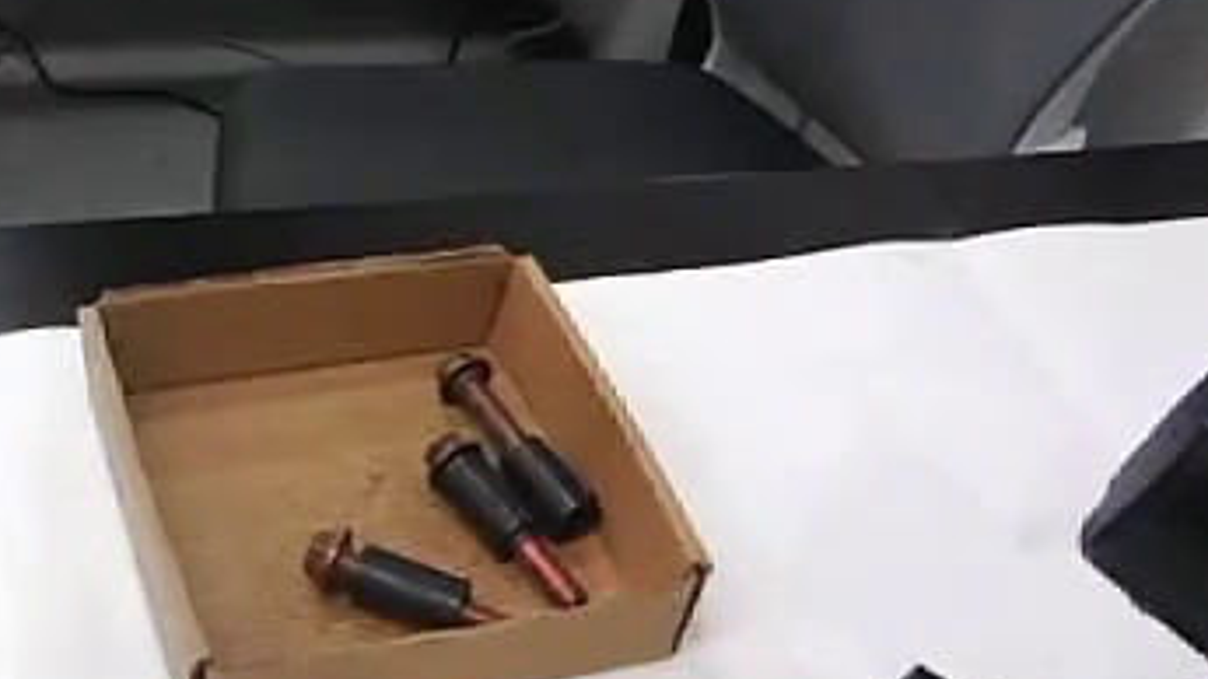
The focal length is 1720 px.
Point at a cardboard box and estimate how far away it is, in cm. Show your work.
Position in the image: (271, 407)
Edges: (130, 530), (630, 424)
Span in pixels = √((630 − 130)² + (530 − 424)²) = 511 px
Physical span ≈ 15.8 cm
Depth = focal length × physical span ÷ span in pixels = 1720 × 15.8 ÷ 511 = 53.2 cm
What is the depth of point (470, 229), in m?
0.677
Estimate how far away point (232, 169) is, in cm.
125.0
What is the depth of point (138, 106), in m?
2.042
